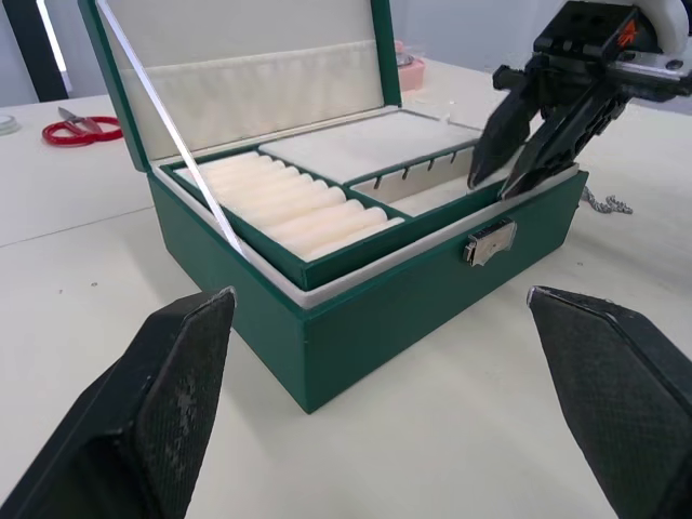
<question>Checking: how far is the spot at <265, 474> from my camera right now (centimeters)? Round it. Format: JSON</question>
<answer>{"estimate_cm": 16}</answer>
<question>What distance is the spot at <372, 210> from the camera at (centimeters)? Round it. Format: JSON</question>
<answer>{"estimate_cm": 22}</answer>
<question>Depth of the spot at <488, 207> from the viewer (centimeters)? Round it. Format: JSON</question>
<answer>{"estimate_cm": 21}</answer>
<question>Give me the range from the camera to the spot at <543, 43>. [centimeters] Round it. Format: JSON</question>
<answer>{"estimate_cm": 22}</answer>
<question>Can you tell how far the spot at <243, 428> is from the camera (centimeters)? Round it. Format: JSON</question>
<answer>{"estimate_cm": 18}</answer>
